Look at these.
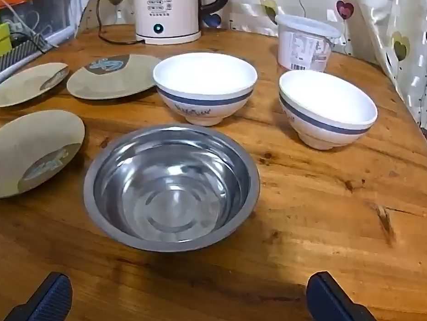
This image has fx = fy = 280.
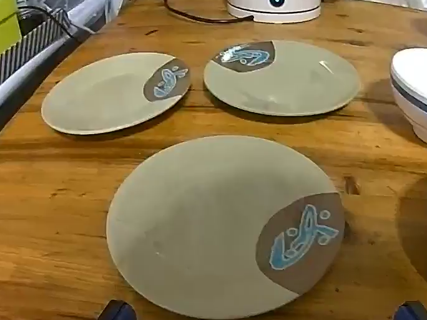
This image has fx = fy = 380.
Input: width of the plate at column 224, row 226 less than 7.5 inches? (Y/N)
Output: Y
